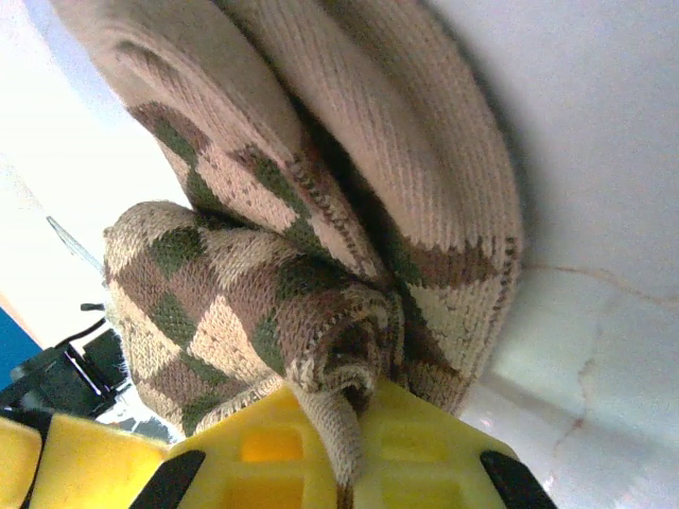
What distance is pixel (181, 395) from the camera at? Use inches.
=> 4.2 inches
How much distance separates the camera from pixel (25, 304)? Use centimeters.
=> 67.8 centimeters
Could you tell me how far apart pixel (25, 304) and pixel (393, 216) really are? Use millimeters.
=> 810 millimeters
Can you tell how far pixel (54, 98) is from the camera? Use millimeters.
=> 206 millimeters
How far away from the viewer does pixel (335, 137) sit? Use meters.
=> 0.063 meters
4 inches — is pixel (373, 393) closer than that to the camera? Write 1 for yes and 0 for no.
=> 1
